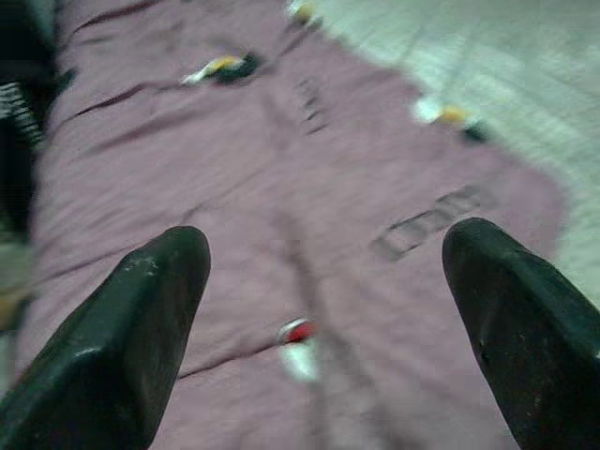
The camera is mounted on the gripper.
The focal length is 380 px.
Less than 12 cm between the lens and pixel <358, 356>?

no

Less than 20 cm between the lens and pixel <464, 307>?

yes

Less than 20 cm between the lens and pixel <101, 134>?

no

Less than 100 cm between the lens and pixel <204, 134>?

yes

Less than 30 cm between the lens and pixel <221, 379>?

yes

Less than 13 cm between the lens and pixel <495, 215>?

no

